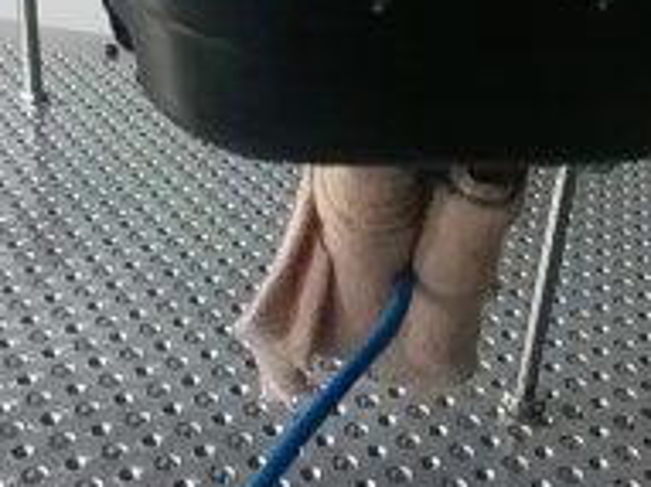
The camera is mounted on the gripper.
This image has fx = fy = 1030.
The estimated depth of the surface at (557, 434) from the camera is 39 cm.
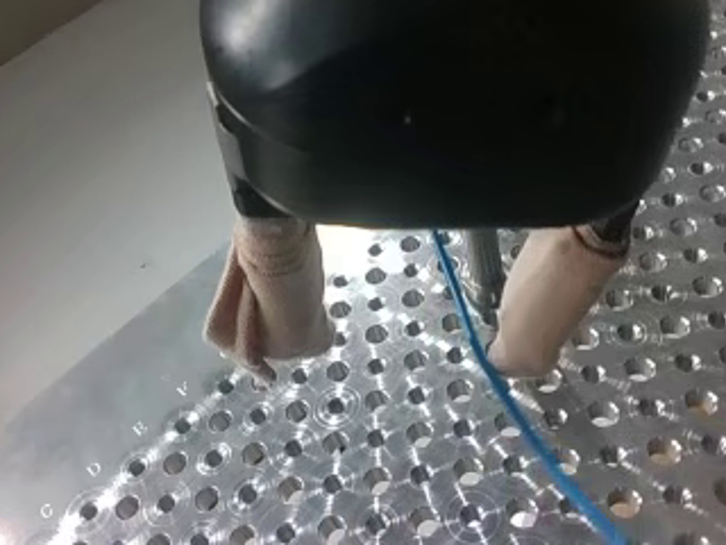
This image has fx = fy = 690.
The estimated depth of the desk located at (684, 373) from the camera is 21 cm.
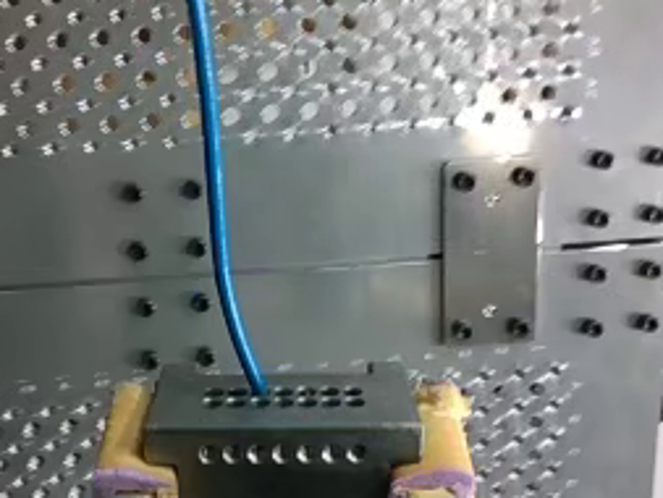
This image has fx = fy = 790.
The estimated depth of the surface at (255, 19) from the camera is 39 cm.
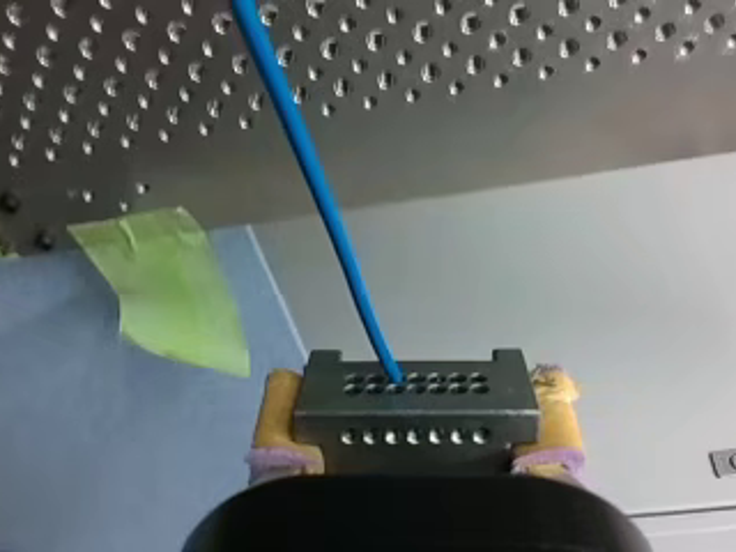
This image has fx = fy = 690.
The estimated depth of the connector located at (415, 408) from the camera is 11 cm.
